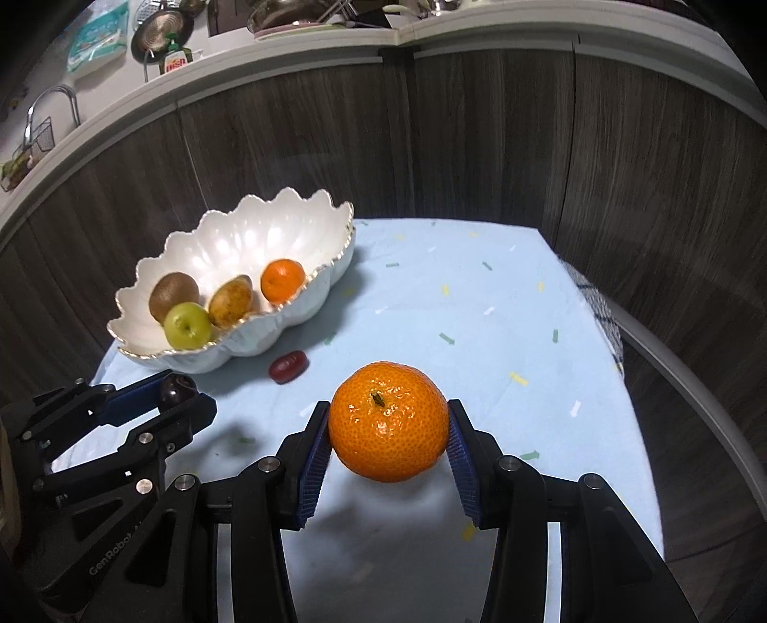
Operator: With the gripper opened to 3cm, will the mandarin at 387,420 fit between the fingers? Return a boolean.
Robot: false
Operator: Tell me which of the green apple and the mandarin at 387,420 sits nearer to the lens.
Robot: the mandarin
